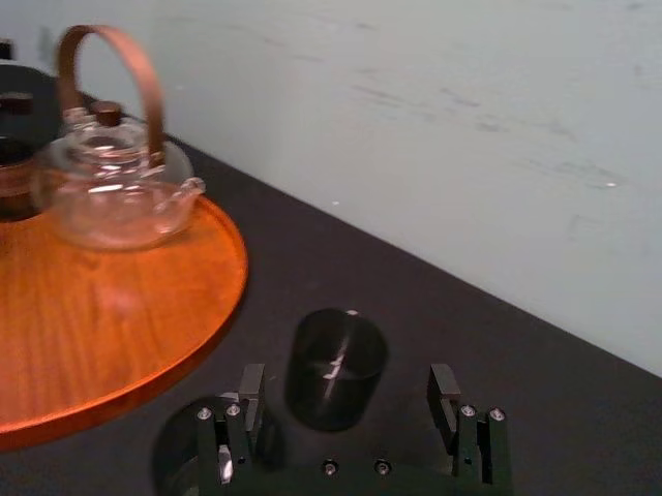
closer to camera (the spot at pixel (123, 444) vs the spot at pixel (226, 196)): the spot at pixel (123, 444)
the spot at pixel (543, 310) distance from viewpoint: 0.447 m
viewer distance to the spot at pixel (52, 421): 0.234 m
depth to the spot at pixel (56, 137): 0.558 m
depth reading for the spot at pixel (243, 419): 0.150 m
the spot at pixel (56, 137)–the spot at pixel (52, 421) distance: 0.469 m
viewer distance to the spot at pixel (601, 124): 0.347 m
